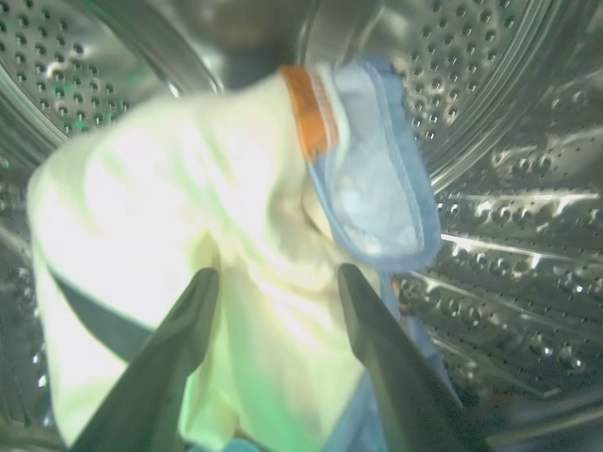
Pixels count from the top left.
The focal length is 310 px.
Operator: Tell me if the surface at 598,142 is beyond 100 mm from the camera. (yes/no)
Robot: Yes
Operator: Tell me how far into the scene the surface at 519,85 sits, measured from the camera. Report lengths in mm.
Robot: 271 mm
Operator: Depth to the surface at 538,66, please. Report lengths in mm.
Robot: 261 mm
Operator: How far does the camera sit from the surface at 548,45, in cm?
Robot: 25.2 cm
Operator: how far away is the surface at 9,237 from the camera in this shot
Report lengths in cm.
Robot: 23.0 cm
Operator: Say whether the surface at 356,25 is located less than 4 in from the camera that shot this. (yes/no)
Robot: No
